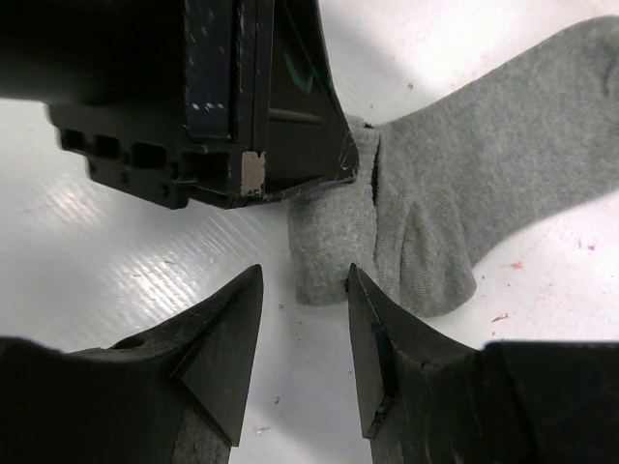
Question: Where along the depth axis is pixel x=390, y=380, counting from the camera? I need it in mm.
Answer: around 61 millimeters

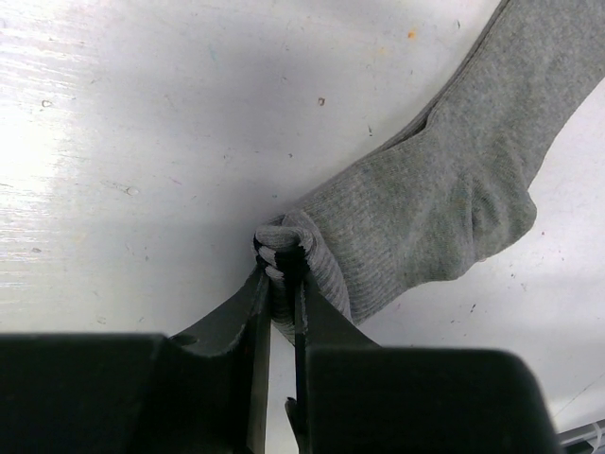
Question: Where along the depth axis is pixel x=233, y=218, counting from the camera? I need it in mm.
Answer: around 145 millimeters

